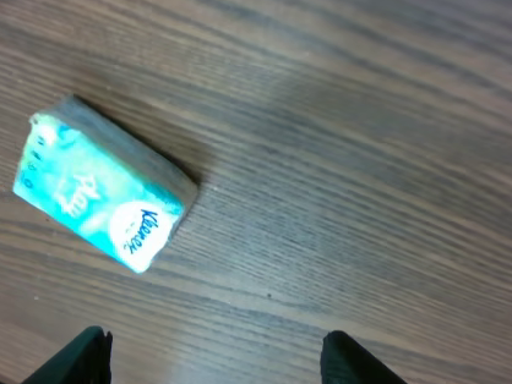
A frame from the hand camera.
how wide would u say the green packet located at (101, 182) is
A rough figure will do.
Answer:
Approximately 7 cm.
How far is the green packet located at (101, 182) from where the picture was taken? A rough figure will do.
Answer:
Roughly 17 cm from the viewpoint.
